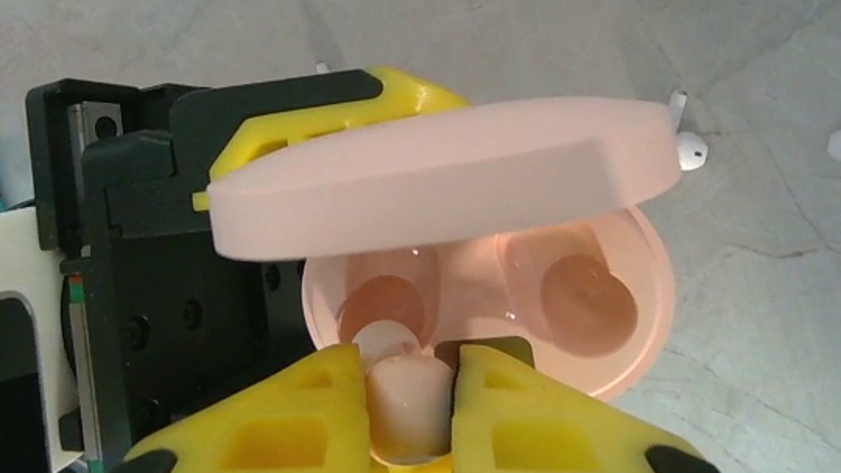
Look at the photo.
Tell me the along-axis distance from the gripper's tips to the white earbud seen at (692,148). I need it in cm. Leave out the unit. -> 15.2
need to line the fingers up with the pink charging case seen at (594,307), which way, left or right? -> right
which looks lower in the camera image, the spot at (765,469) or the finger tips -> the spot at (765,469)
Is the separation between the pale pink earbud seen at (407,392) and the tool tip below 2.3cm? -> yes
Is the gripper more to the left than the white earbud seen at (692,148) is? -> yes
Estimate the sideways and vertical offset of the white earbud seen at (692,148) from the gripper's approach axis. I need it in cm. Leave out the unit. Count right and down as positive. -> 11.5, 3.3
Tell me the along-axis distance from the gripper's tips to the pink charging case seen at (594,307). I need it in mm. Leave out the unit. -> 7
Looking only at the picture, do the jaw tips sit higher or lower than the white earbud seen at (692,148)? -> lower
